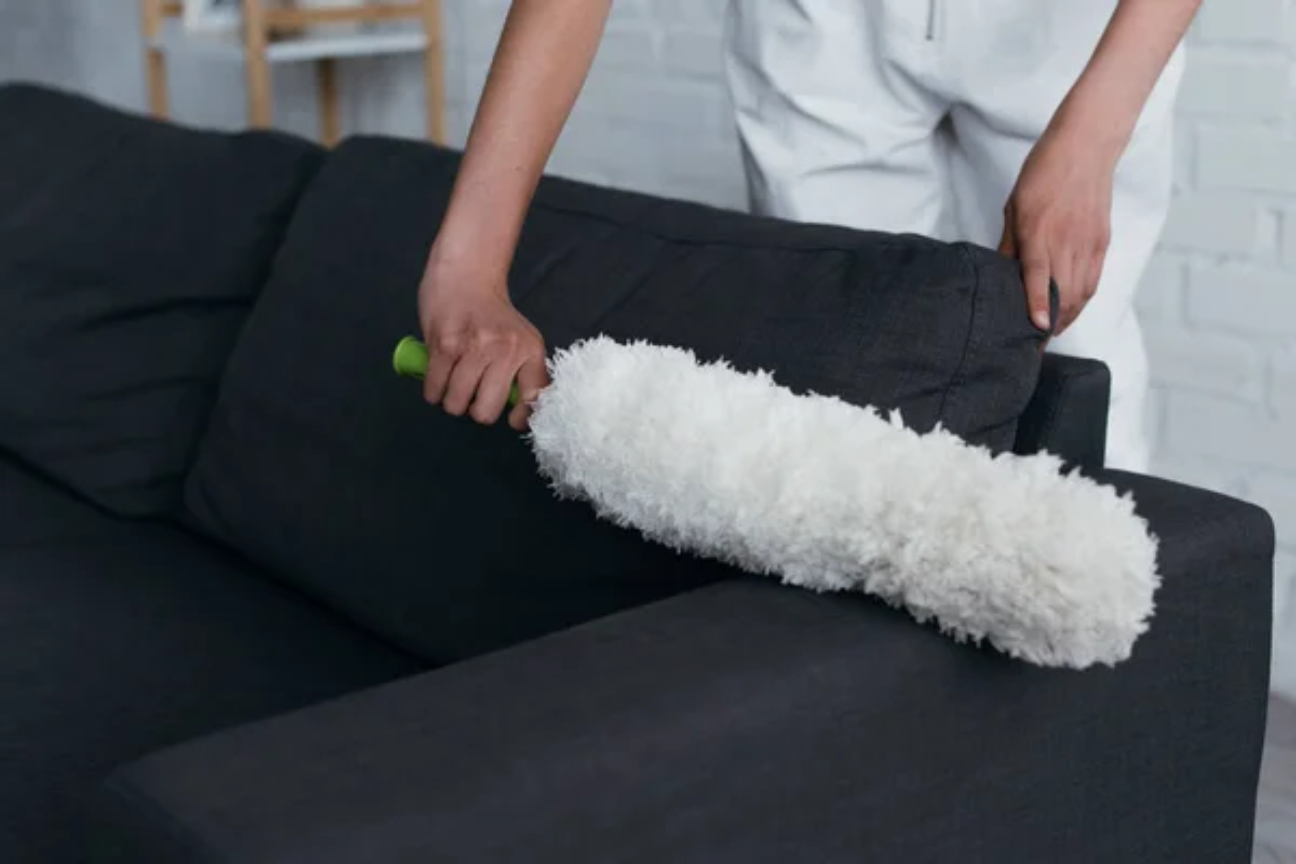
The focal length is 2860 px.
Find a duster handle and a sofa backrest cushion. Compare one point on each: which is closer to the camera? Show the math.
Duster handle: at (417, 363), depth ≈ 196.5 cm
Sofa backrest cushion: at (575, 275), depth ≈ 216.3 cm
Compare the depths: 196.5 < 216.3
Closer to the camera: duster handle
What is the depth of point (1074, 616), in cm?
166.5
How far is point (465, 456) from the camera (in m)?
2.185
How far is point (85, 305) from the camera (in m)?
2.758
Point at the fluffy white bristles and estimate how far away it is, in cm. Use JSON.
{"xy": [847, 502], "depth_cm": 171.7}
